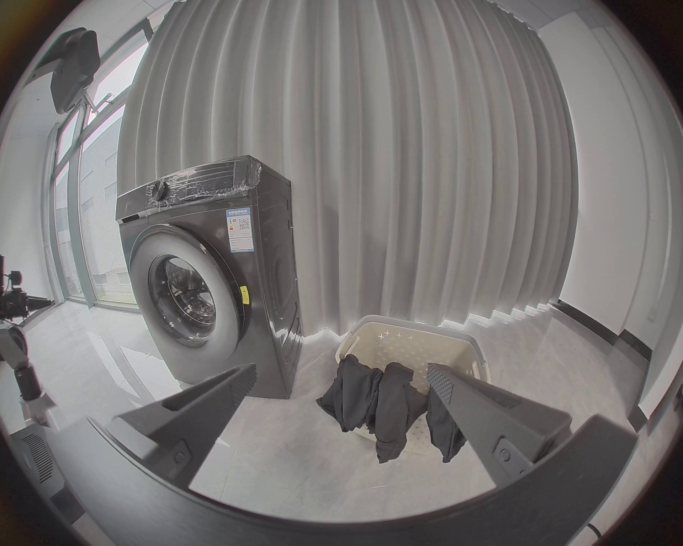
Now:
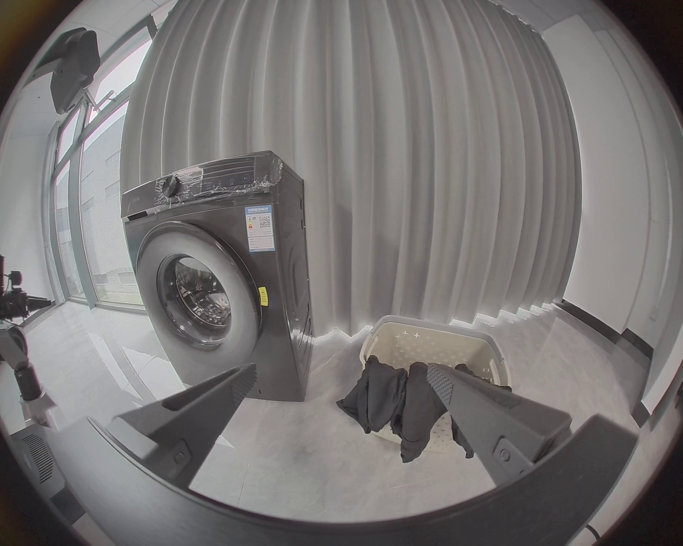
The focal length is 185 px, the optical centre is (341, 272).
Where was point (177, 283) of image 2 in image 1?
[168, 282]
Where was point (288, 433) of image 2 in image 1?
[272, 429]
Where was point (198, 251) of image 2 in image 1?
[184, 252]
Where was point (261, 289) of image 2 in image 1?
[243, 288]
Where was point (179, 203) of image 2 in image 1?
[167, 206]
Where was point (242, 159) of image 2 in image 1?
[223, 164]
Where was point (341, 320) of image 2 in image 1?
[331, 319]
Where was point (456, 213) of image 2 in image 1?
[446, 213]
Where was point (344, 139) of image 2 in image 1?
[331, 140]
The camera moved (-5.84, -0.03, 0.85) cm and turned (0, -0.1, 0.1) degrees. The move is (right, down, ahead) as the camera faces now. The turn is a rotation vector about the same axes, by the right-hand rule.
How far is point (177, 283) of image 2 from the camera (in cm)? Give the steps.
Match in image 1: (168, 282)
Lens distortion: too large to triangulate
Depth ≈ 50.8 cm
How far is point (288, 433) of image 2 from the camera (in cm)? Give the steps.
Match in image 1: (272, 429)
Lens distortion: too large to triangulate
Depth ≈ 50.7 cm
